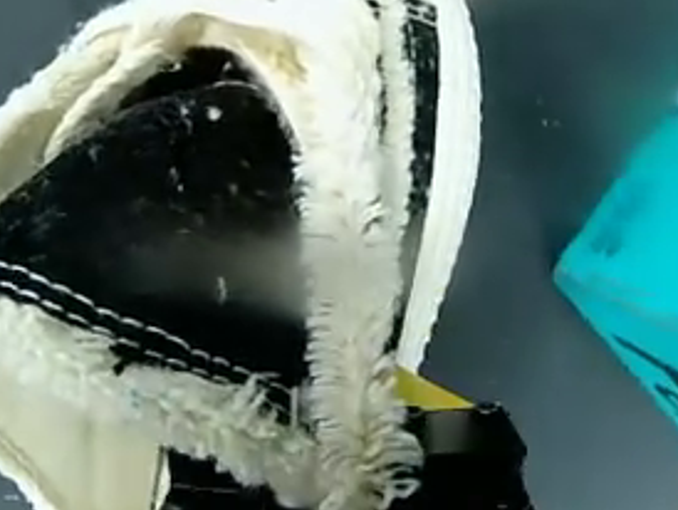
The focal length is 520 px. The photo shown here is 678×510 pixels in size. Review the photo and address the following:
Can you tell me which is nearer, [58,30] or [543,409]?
[58,30]

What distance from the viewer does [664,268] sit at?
0.214m

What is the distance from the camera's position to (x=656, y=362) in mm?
249

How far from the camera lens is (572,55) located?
259 millimetres

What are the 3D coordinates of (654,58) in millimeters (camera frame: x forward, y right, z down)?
(272, 202, -118)

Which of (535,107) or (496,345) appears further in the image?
(496,345)

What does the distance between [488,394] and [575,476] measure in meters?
0.129

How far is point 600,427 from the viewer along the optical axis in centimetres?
33.4

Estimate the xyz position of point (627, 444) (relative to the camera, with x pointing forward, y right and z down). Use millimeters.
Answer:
(349, 222, 158)

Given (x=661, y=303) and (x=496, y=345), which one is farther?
(x=496, y=345)

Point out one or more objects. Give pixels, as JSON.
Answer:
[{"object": "shoe", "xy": [204, 206]}]

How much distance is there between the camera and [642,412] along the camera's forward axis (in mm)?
344

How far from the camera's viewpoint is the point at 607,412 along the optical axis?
13.06 inches

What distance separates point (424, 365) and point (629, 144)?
182 mm

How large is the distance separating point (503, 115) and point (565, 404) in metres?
0.197

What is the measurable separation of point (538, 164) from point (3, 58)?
0.282 metres

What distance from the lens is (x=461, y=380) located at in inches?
11.51

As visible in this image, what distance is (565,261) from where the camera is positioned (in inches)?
11.04
